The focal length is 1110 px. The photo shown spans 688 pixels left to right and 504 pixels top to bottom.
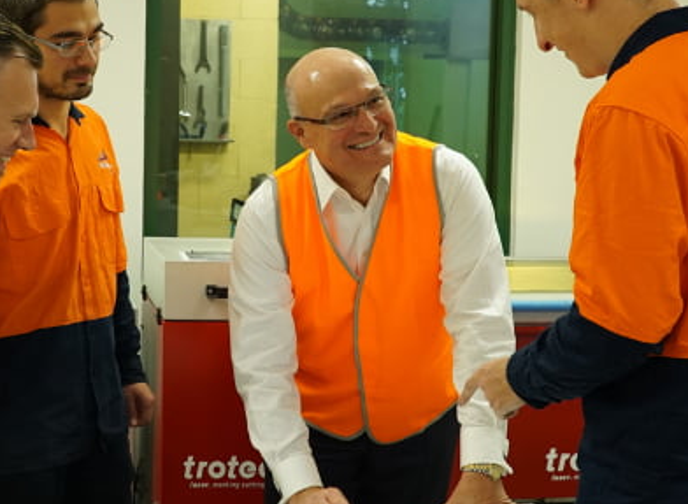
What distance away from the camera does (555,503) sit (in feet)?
9.72

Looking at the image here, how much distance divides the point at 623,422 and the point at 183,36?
2944 mm

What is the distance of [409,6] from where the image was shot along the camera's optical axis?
4071mm

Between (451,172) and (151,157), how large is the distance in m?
1.94

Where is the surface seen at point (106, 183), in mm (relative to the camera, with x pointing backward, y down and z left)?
(-2273, -142, 492)

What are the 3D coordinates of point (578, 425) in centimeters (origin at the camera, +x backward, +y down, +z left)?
(-293, 46, -61)

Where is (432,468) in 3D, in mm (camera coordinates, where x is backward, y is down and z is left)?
(-2141, 414, -170)

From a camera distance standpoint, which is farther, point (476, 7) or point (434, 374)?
point (476, 7)

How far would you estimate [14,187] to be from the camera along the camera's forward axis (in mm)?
2059

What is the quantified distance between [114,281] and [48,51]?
50 cm

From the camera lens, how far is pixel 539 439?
290 centimetres

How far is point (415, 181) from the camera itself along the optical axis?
2.11m

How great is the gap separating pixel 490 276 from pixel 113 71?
2.02 meters

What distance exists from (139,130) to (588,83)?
1.62 m

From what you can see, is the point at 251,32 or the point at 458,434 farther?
the point at 251,32

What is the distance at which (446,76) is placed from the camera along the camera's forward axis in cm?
411

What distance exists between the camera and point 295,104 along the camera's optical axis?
214 centimetres

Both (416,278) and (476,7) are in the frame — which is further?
(476,7)

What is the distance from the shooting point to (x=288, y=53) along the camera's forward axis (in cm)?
399

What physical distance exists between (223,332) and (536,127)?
70.9 inches

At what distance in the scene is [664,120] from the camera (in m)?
1.14
